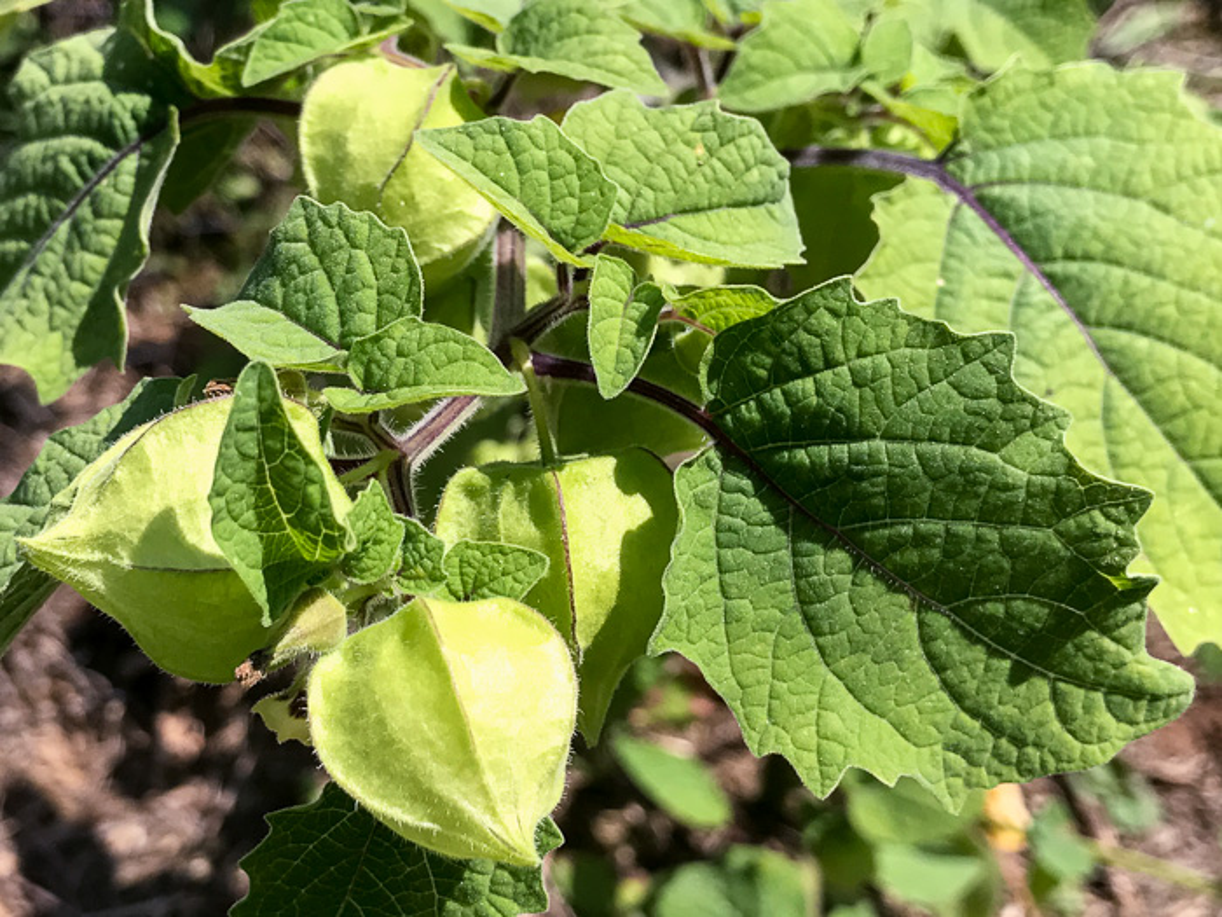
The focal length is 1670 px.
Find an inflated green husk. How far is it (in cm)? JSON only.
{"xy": [161, 542], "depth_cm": 17.7}
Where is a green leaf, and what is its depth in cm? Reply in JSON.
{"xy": [908, 558], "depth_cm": 19.6}
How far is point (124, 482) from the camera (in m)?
0.178
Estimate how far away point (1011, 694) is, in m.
0.194
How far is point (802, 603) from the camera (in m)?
0.199
